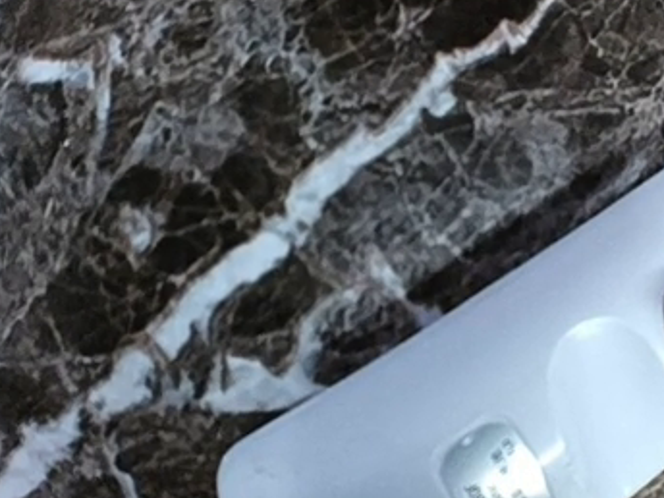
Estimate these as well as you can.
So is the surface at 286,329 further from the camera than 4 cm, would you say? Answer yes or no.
Yes.
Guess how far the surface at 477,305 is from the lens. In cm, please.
9.2
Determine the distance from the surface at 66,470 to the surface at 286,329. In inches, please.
1.6
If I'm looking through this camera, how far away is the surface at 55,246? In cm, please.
8.9
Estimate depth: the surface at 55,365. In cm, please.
9.0
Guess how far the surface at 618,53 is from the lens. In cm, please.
10.5
